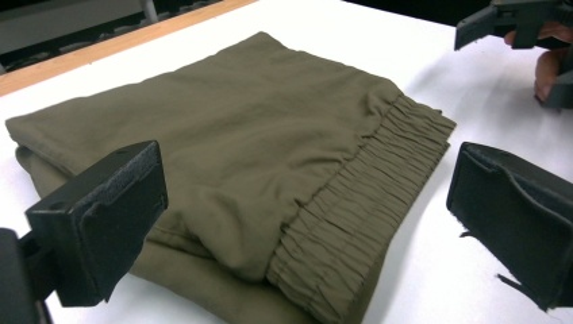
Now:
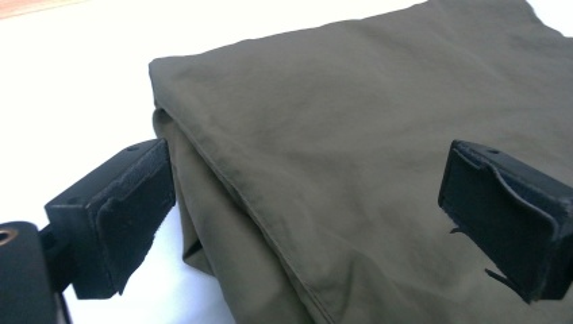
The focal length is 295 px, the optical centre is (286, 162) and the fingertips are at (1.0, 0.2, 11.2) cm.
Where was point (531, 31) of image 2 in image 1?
[280, 53]
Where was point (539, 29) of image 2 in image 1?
[284, 51]
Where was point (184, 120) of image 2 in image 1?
[43, 150]
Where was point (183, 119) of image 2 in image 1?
[41, 149]
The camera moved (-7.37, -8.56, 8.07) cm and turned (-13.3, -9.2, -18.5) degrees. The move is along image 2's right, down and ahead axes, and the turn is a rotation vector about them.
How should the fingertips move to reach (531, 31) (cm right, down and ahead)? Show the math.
Same point in image 1: (280, 53)
Lens distortion: small
With the camera's turn undone = (280, 53) rotated by (13.3, 9.2, 18.5) degrees = (382, -23)
Parallax in x = 382 - 531 = -149 px
Pixels from centre = 382 - 286 = 96 px
Depth = (focal length · move right - pixels from centre · move ahead) / parallax = (295 · (-7.37) - 96 · 8.07) / (-149) = (-2174.15 - 774.72) / (-149) = -2948.87 / (-149) = 19.8 cm
Right of the camera ≈ 16.7 cm
Down from the camera ≈ -8.8 cm
Offset = (right, down, depth) - fingertips = (16.7, -8.8, 19.8) - (1.0, 0.2, 11.2) = (15.7, -9.0, 8.6) cm
Would the fingertips close on that exact spot? no
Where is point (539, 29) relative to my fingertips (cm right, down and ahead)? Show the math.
Same point in image 1: (284, 51)
Lens distortion: small
With the camera's turn undone = (284, 51) rotated by (13.3, 9.2, 18.5) degrees = (387, -25)
Parallax in x = 387 - 539 = -152 px
Pixels from centre = 387 - 286 = 101 px
Depth = (focal length · move right - pixels from centre · move ahead) / parallax = (295 · (-7.37) - 101 · 8.07) / (-152) = (-2174.15 - 815.07) / (-152) = -2989.22 / (-152) = 19.7 cm
Right of the camera ≈ 17.1 cm
Down from the camera ≈ -9.0 cm
Offset = (right, down, depth) - fingertips = (17.1, -9.0, 19.7) - (1.0, 0.2, 11.2) = (16.1, -9.2, 8.5) cm
Would the fingertips close on that exact spot? no
